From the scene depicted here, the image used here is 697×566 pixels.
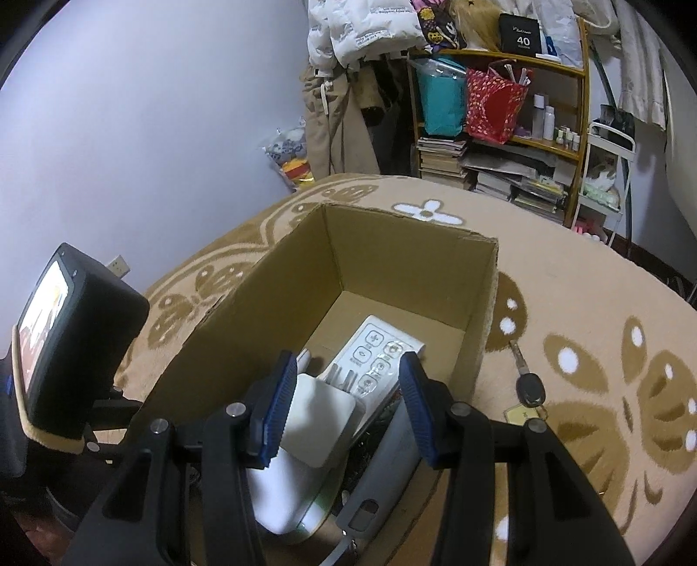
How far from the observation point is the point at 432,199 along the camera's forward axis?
41.4 centimetres

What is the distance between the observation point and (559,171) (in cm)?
70.5

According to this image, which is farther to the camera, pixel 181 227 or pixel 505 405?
pixel 181 227

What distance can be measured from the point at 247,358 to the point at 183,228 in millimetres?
1093

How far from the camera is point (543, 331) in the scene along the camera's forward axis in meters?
0.211

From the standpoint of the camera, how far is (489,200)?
398mm

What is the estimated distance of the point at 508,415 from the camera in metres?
0.170

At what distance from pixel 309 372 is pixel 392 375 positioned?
86mm

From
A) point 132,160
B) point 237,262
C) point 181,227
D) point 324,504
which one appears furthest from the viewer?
point 181,227

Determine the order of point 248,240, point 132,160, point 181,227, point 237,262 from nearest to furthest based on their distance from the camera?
point 237,262 → point 248,240 → point 132,160 → point 181,227

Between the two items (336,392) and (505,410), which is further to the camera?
(505,410)

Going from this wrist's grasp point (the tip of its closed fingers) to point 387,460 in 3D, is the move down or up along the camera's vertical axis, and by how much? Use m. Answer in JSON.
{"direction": "down", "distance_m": 0.063}

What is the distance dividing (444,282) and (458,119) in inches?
35.02

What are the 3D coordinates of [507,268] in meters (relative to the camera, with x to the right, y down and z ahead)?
(0.189, -0.025, 0.276)

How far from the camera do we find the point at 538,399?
16.7cm

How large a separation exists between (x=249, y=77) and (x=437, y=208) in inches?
44.06

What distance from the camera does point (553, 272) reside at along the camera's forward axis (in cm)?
25.8

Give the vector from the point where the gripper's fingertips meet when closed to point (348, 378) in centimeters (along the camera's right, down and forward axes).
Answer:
(0.0, 2.3, 4.6)

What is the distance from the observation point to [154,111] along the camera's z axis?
67.8 cm

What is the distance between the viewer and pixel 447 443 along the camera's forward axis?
0.062 m

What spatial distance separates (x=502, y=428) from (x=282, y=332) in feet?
0.586

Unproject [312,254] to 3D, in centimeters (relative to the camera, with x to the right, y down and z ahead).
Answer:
(-2.9, -2.9, 22.0)

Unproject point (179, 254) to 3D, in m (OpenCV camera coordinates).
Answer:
(-0.754, -0.159, 1.035)

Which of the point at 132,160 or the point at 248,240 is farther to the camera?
the point at 132,160

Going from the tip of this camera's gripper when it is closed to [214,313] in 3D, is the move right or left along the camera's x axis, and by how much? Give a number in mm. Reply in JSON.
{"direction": "left", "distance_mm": 80}

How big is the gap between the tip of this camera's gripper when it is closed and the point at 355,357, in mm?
57

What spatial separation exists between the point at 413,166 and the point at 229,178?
818 millimetres
